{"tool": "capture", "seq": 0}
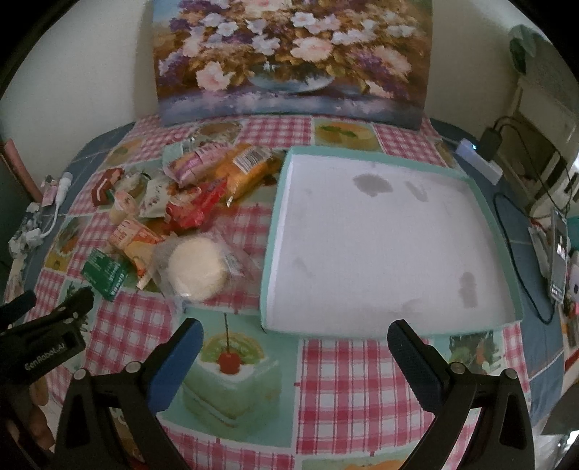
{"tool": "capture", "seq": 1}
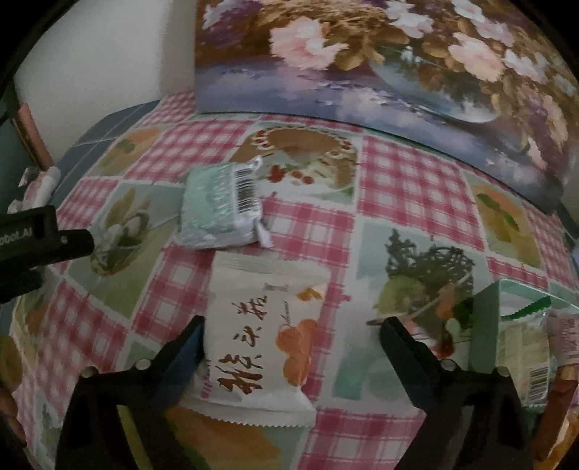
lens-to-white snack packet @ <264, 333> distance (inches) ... 4
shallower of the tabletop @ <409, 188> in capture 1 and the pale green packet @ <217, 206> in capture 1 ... pale green packet
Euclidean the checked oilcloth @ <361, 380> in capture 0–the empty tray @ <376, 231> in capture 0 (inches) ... 6
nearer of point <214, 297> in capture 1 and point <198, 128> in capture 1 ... point <214, 297> in capture 1
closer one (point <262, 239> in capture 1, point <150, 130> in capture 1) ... point <262, 239> in capture 1
